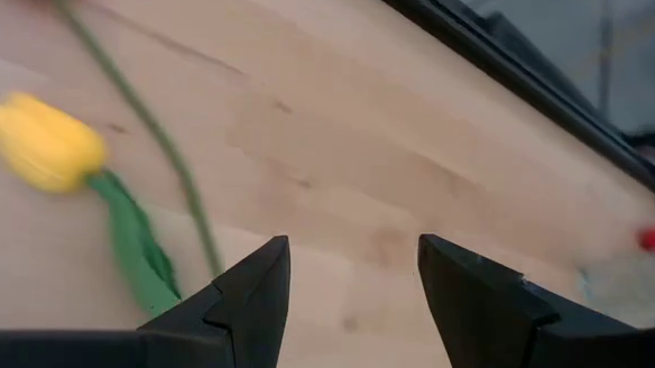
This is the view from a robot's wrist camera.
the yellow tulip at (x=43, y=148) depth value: 0.152 m
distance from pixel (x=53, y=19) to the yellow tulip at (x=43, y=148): 0.075 m
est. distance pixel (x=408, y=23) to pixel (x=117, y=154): 0.243 m
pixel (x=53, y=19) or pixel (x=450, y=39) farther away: pixel (x=450, y=39)
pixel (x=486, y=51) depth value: 0.337 m
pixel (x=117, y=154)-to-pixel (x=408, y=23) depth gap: 0.116 m
